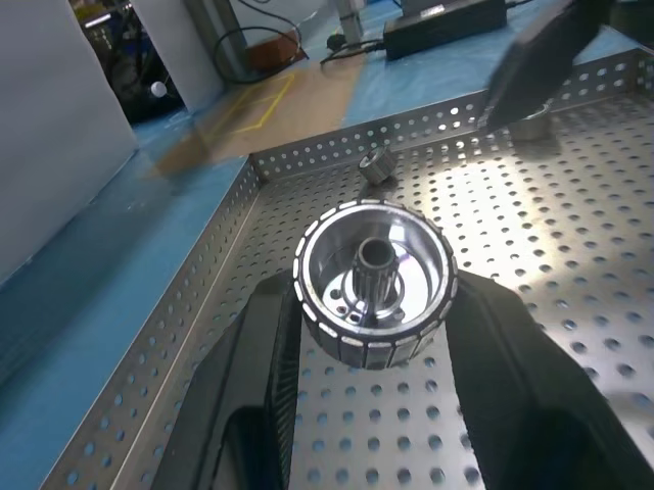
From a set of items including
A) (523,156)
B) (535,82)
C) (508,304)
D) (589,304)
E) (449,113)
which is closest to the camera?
(508,304)

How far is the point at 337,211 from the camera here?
0.328 ft

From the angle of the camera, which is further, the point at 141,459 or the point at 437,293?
the point at 141,459

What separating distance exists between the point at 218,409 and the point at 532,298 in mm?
226

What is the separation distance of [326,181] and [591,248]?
274 mm

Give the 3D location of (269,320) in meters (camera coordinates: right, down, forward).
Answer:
(-0.010, 0.013, 0.076)

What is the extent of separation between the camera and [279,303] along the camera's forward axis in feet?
0.267

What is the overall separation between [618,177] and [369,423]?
0.834 ft

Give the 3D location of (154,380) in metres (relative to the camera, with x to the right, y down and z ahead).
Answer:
(-0.124, 0.095, 0.293)

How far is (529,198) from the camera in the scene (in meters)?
0.307

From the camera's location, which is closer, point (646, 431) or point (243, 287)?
point (646, 431)

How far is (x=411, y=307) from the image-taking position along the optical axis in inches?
3.55

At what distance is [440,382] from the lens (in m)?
0.218

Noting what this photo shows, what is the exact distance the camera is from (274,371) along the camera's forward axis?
0.217ft

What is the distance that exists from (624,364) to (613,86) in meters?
0.310

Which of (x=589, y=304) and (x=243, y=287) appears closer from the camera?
(x=589, y=304)

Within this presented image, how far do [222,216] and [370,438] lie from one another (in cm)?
29.1

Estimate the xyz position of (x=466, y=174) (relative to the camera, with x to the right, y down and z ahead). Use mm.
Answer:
(130, -71, 367)

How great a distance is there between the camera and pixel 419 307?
90 mm

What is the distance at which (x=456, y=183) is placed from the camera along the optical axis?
361 millimetres

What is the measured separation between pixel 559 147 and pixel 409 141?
6.06 inches

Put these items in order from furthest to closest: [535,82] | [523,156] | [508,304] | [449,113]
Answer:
1. [449,113]
2. [523,156]
3. [535,82]
4. [508,304]

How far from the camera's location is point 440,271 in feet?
0.298
